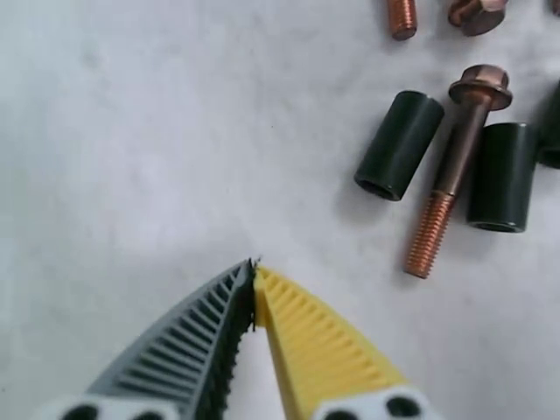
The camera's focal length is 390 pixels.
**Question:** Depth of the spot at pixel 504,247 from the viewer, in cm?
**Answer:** Roughly 14.0 cm.

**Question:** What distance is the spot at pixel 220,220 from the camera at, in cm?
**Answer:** Estimated at 14.6 cm.

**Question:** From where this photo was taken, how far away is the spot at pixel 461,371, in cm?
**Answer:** Depth: 13.5 cm.

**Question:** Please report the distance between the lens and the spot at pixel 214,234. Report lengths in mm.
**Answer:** The depth is 146 mm.

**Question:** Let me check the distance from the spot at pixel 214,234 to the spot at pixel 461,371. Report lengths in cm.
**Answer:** Estimated: 9.8 cm.

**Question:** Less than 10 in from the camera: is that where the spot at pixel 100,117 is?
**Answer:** Yes

